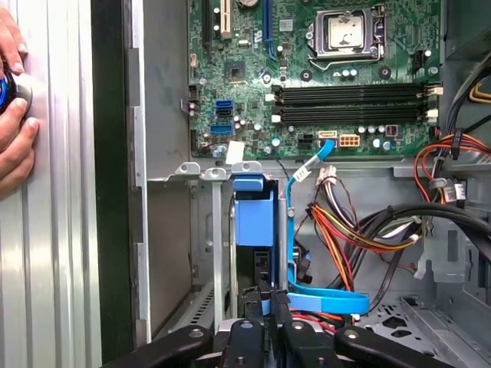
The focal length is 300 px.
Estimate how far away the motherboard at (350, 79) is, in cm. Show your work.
Real size ≈ 24.9 cm
Opposite edges: (189, 79), (439, 79)
Size in pixels = 439 − 189 = 250 px
Distance from the camera = focal length × real size / size in pixels = 300 × 24.9 / 250 = 29.9 cm
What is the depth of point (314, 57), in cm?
30.4
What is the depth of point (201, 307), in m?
0.266
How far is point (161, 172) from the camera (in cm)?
25.6
